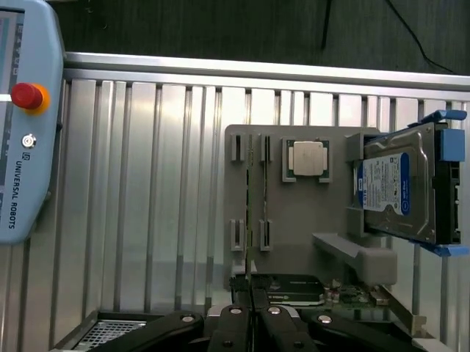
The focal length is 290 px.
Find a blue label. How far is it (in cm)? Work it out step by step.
Location: (405, 158)
Opposite edges: (404, 152), (405, 214)
Size in pixels = sqrt((405 - 404)^2 + (214 - 152)^2) = 62 px
Physical size ≈ 5.8 cm
Depth = focal length * physical size / size in pixels = 290 * 5.8 / 62 = 27.1 cm
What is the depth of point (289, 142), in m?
0.370
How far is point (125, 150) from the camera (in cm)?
38.0
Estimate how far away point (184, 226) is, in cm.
37.8
